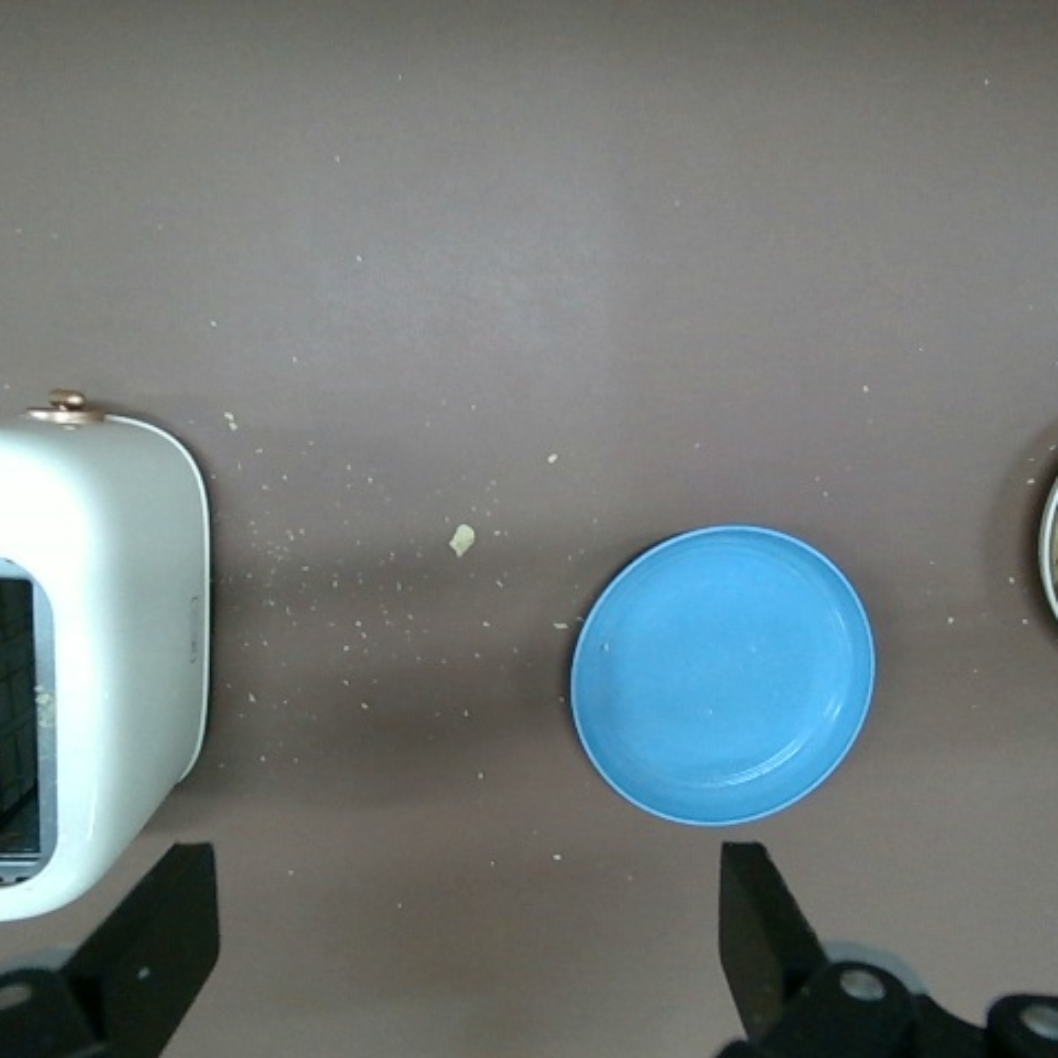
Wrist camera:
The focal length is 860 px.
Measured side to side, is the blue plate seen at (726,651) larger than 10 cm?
yes
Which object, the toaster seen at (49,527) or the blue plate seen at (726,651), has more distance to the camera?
the blue plate
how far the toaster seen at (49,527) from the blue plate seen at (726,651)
about 39.5 cm
